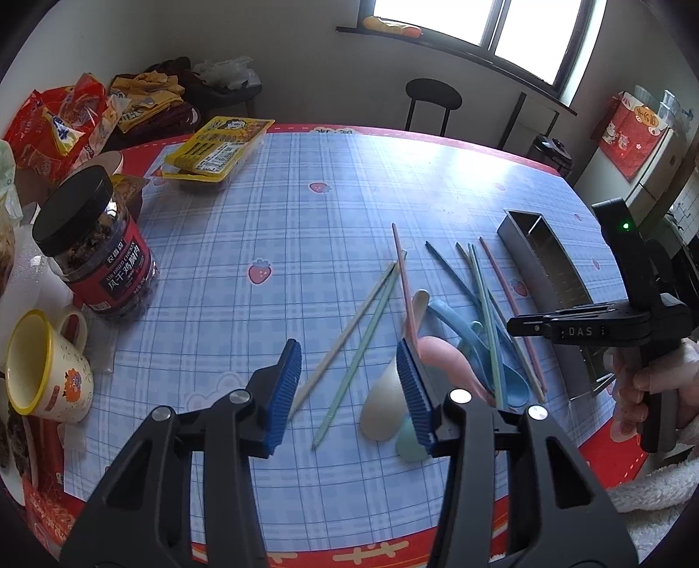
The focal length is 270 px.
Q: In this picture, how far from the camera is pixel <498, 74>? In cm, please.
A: 91.2 centimetres
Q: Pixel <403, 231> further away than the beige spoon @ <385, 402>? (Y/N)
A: Y
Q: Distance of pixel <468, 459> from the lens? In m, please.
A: 0.050 metres
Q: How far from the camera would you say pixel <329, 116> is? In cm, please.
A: 108.3 centimetres
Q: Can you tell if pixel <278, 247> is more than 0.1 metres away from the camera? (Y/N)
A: Y
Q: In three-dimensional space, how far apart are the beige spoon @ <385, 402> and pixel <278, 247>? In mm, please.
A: 195 millimetres
